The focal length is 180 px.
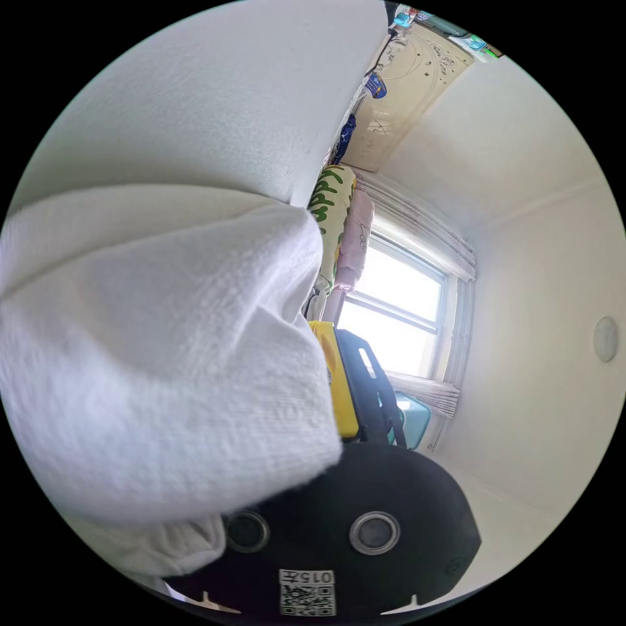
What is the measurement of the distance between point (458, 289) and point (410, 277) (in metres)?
1.047

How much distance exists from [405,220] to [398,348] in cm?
202.5

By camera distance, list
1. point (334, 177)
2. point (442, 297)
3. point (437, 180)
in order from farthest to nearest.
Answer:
point (442, 297) > point (437, 180) > point (334, 177)

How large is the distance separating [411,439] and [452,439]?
149.6 cm

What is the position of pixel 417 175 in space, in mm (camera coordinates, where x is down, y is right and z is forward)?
(-2321, 1646, 2154)

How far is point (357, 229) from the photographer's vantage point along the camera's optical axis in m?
1.598

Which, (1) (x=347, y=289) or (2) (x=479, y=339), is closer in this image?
(1) (x=347, y=289)

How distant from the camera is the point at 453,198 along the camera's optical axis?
2230 mm

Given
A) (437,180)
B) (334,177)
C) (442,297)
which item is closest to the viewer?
(334,177)

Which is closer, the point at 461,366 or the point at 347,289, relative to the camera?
the point at 347,289

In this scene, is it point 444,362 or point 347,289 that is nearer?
point 347,289

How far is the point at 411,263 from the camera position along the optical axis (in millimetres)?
2905

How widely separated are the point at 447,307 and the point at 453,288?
0.387m

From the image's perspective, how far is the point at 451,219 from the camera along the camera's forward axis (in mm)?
2678

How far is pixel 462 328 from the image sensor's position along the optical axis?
277.0cm

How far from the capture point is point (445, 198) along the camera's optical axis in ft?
7.619

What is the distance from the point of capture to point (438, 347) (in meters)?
2.959

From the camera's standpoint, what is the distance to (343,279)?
63.19 inches

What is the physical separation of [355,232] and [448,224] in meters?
2.548

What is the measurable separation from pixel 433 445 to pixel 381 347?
2208 millimetres

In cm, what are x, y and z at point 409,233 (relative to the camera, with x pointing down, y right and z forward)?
(-128.0, 141.5, 236.6)

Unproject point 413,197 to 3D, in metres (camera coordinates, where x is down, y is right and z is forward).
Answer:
(-2.097, 1.682, 2.484)

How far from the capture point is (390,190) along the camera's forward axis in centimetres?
228.5
